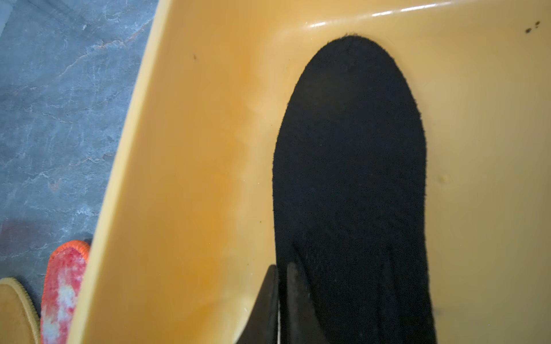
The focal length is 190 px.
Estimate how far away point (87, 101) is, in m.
0.211
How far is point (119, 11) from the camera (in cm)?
22.7
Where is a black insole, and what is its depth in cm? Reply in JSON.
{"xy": [351, 148], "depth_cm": 10.5}
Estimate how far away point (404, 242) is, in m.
0.091
